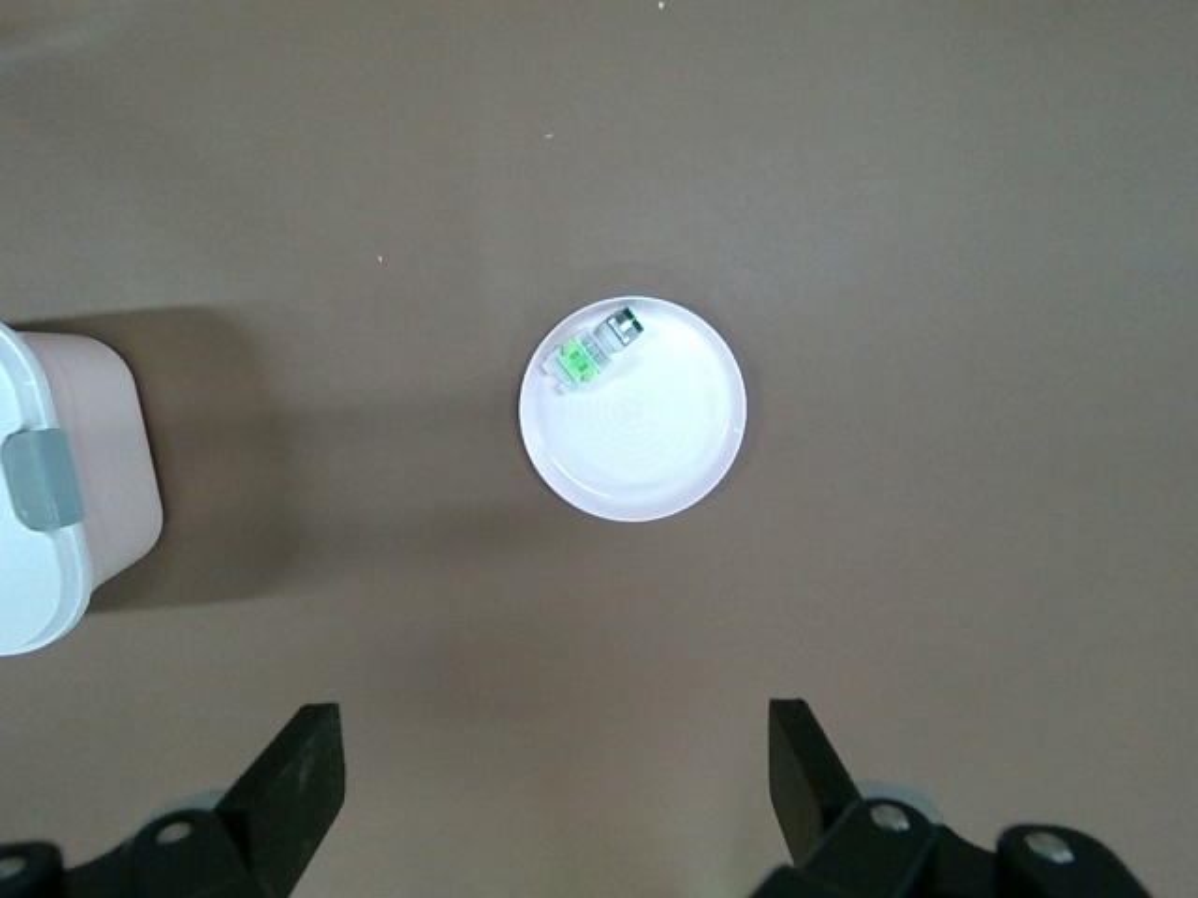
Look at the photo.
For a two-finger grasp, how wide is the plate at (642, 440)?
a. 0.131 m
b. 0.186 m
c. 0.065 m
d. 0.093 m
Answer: b. 0.186 m
